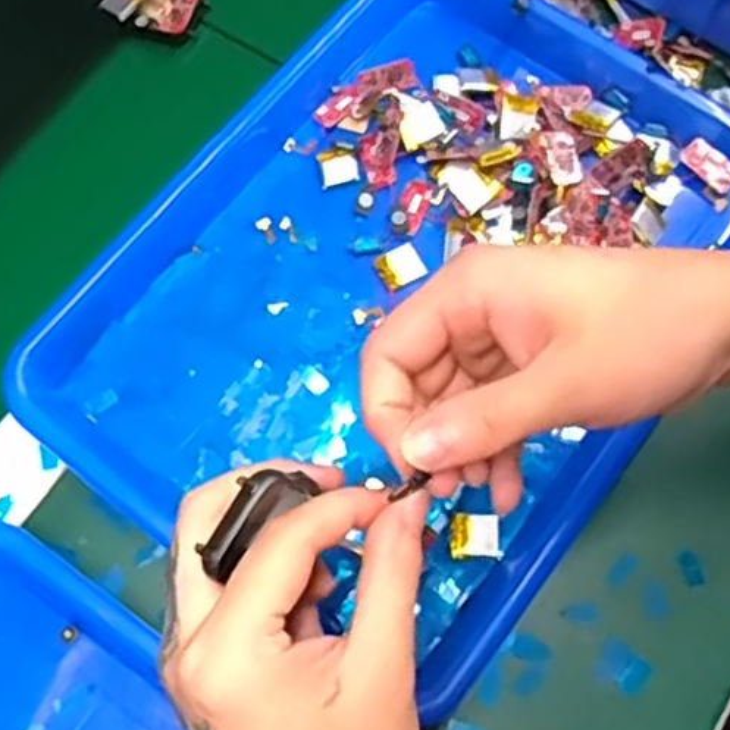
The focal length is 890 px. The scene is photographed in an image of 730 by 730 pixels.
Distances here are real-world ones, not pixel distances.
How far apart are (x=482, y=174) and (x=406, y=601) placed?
232mm

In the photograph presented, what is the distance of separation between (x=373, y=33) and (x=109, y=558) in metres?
0.307

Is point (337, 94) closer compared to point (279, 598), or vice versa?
point (279, 598)

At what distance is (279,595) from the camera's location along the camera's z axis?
0.259m

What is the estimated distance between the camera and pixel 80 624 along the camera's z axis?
388mm

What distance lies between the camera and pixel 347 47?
48.6 centimetres

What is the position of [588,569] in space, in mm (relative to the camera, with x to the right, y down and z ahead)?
(99, 90, 399)

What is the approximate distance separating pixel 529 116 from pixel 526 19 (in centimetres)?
7.8

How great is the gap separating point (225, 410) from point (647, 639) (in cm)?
21.4

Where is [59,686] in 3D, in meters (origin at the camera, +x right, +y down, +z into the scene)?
(-0.129, 0.136, 0.387)

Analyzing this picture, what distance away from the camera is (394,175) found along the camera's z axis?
1.494 feet

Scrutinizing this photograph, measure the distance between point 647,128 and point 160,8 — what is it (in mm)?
277

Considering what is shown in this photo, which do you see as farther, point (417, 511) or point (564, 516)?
point (564, 516)

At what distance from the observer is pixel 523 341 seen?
0.279 m

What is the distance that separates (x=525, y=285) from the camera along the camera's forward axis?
0.271 m

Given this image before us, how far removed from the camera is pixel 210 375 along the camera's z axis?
0.429 m

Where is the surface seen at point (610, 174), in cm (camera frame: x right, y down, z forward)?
(12.1, -9.4, 43.6)

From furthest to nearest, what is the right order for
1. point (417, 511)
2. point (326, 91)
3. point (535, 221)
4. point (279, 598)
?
point (326, 91) → point (535, 221) → point (417, 511) → point (279, 598)

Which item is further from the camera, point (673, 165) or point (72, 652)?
point (673, 165)

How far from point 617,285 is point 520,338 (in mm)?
34

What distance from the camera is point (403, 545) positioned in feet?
0.922

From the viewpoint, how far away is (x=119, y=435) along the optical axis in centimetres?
42.2

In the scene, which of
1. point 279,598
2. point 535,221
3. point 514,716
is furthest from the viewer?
point 535,221
